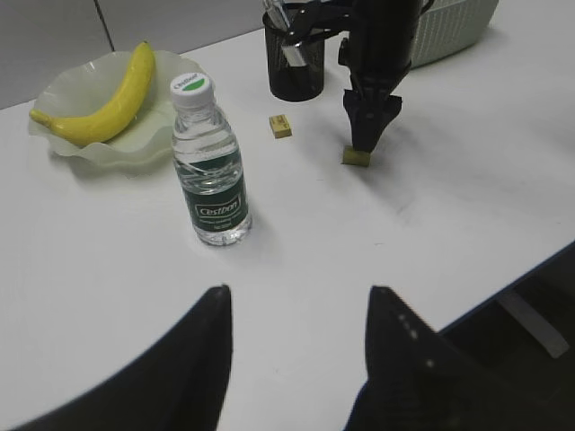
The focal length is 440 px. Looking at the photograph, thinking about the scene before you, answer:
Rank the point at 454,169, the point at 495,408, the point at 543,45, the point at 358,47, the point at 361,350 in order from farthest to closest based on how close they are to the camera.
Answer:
1. the point at 543,45
2. the point at 454,169
3. the point at 358,47
4. the point at 361,350
5. the point at 495,408

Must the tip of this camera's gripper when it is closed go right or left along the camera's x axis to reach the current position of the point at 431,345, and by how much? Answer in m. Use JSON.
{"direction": "right", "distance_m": 0.025}

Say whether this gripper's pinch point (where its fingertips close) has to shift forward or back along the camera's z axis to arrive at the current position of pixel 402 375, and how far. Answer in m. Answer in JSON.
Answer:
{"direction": "back", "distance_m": 0.033}

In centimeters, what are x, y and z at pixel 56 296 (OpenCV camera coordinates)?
(-21.3, 9.0, 40.9)

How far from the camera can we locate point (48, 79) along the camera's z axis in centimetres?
63.6

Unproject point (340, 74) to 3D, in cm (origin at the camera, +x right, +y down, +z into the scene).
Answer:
(7.6, -18.1, 64.6)

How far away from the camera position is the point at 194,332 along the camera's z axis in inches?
3.58

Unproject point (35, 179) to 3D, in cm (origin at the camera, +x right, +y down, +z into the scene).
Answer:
(-29.5, -2.3, 52.1)

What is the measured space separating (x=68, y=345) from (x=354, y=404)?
0.789 feet

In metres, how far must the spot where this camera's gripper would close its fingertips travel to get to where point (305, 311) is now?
0.28

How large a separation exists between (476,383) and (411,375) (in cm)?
1.1

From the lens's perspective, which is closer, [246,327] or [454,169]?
[246,327]

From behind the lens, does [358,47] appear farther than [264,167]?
No

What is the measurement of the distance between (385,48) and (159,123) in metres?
0.33

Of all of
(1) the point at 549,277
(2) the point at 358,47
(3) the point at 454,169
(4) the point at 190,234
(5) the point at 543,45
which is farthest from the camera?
(1) the point at 549,277

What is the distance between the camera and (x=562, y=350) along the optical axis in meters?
1.05

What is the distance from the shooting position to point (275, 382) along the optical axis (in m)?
0.35

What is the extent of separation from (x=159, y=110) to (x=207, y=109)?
0.29 metres

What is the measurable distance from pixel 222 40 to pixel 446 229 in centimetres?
49.1

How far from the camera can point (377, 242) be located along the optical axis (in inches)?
17.12

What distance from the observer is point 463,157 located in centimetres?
51.3

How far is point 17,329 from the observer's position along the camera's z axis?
0.39 m

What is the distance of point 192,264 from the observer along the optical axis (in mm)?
427

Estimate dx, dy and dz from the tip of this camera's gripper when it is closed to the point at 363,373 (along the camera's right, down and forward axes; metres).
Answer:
(0.057, 0.102, 0.230)

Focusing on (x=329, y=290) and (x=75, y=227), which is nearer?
(x=329, y=290)

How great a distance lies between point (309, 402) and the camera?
0.34m
